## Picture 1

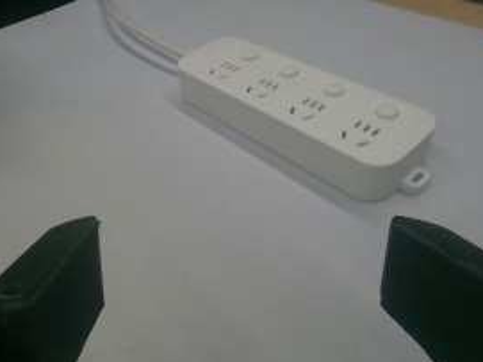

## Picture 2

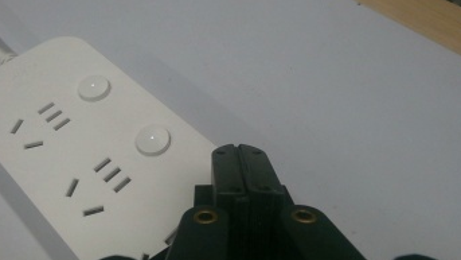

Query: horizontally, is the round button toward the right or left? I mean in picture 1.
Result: Right.
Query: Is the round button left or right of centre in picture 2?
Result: Left.
